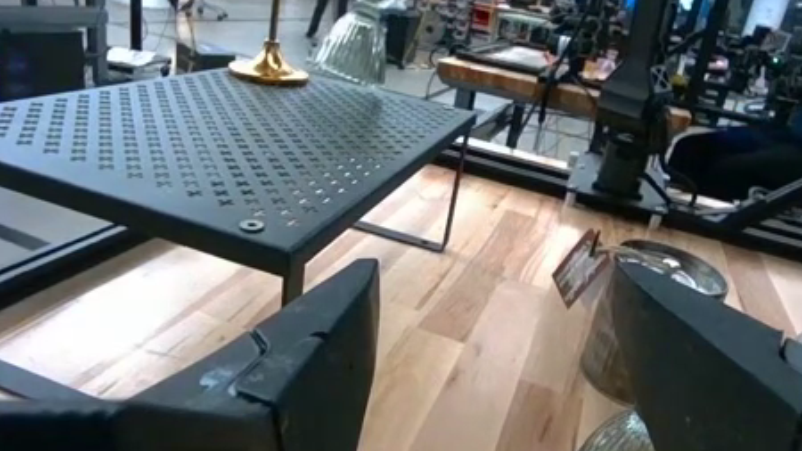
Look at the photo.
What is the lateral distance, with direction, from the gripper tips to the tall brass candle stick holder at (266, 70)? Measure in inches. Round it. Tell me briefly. Something like 6 inches left.
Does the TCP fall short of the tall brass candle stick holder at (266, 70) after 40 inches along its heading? Nope.
